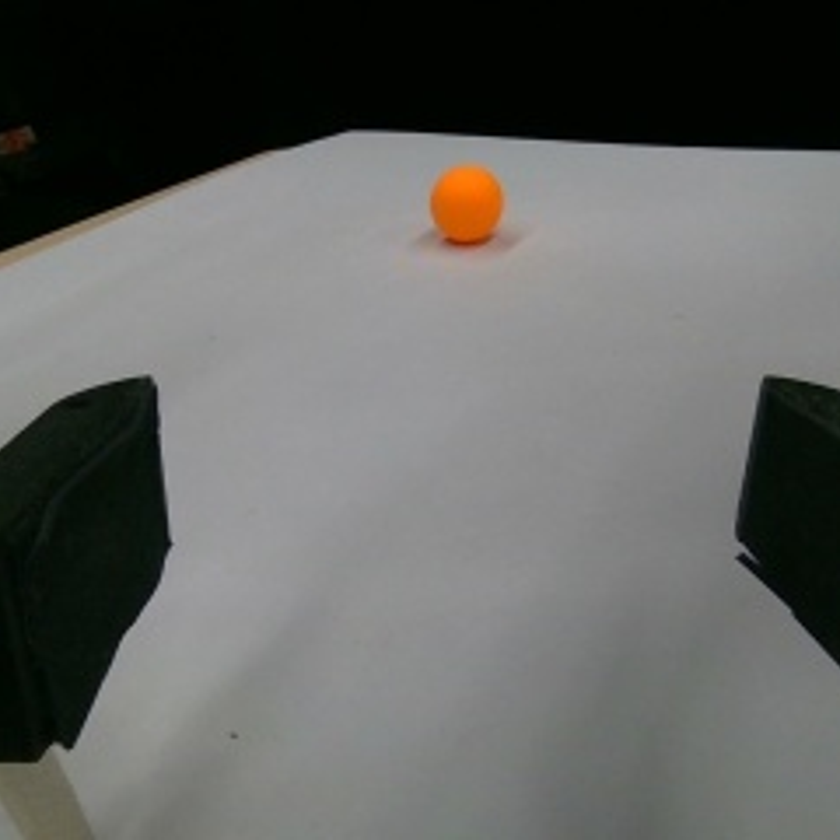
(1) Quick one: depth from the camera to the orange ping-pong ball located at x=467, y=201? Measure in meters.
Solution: Roughly 0.401 meters from the viewpoint.
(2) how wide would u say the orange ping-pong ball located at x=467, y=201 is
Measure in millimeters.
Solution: About 37 millimeters across.
